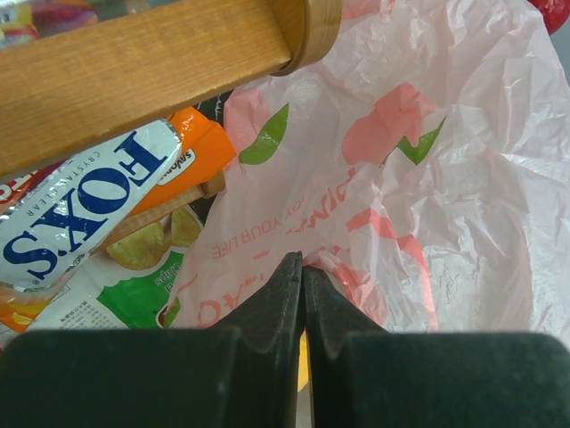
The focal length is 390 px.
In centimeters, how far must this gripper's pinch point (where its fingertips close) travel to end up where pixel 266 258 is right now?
3.0

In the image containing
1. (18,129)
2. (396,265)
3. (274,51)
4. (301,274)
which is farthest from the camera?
(396,265)

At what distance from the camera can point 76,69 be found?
7.4 cm

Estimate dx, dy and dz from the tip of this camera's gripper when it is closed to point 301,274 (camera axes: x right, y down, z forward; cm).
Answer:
(-0.1, 0.0, -2.5)

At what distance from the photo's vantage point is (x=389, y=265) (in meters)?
0.156

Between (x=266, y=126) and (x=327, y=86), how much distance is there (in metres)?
0.040

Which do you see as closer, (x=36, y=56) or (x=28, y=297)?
(x=36, y=56)

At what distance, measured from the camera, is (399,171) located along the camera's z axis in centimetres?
18.1

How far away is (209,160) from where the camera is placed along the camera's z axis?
0.661 ft

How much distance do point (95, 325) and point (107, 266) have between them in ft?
0.136

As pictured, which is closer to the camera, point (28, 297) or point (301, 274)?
point (301, 274)

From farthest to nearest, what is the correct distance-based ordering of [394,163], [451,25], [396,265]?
[451,25], [394,163], [396,265]

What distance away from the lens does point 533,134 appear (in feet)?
0.628

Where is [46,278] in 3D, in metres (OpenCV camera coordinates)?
(-0.101, 0.028, 0.169)

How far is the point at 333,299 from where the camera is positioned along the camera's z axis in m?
0.097

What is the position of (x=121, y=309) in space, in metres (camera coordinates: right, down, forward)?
(-0.108, 0.064, 0.260)

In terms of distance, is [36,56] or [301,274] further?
[301,274]

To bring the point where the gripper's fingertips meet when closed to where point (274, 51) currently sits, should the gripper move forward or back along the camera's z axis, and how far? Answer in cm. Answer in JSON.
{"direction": "back", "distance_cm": 5.8}

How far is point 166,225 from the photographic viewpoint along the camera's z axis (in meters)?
0.271

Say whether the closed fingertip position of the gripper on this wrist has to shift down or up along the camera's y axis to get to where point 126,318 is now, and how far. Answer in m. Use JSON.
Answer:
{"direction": "down", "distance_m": 0.051}

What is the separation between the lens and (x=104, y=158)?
0.173 metres

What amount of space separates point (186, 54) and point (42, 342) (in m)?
0.066

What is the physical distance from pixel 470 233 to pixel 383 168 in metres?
0.051

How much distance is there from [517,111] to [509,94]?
0.010 m

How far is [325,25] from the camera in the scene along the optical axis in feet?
0.287

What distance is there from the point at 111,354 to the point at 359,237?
0.132m

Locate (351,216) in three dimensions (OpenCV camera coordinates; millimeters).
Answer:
(29, 1, 167)
